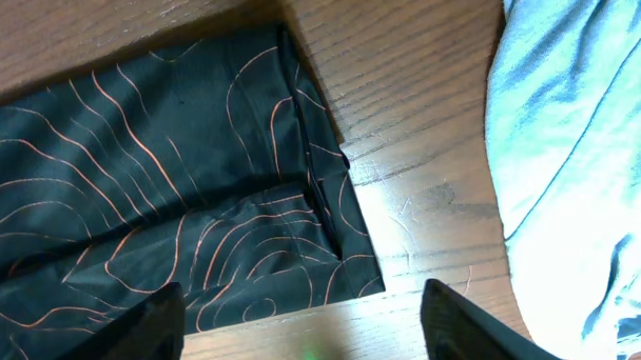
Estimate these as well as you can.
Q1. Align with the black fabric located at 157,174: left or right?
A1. The answer is left.

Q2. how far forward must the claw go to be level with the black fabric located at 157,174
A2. 8.7 cm from the fingertips.

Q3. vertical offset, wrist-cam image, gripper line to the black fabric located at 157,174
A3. Estimate: 0.4 cm up.

